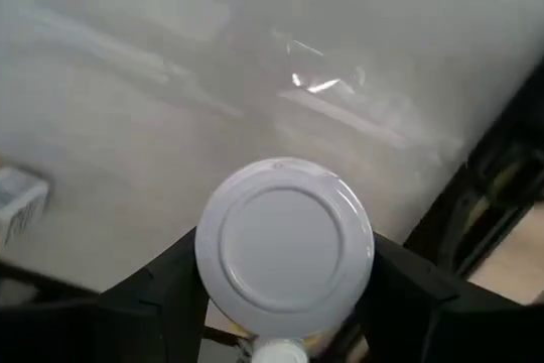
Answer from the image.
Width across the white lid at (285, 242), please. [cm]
5 cm
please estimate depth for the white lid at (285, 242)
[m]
0.08 m
